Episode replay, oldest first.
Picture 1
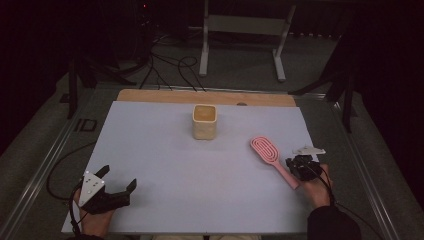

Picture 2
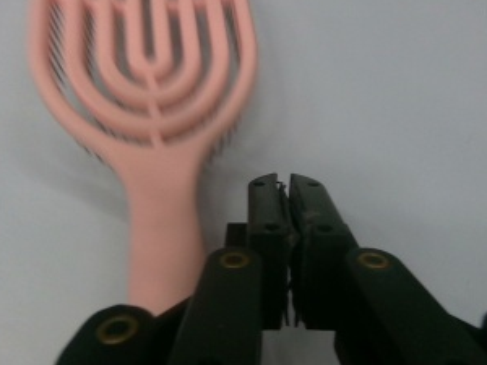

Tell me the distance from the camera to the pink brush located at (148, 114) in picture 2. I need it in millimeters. 116
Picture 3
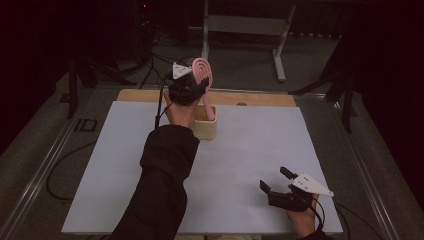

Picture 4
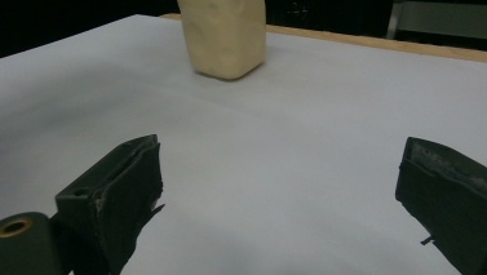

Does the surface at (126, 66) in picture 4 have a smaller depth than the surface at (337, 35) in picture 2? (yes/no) No
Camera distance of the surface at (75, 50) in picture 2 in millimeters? 114
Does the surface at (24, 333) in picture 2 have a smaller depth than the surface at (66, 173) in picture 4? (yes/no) Yes
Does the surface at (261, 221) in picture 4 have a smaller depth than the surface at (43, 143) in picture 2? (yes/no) No
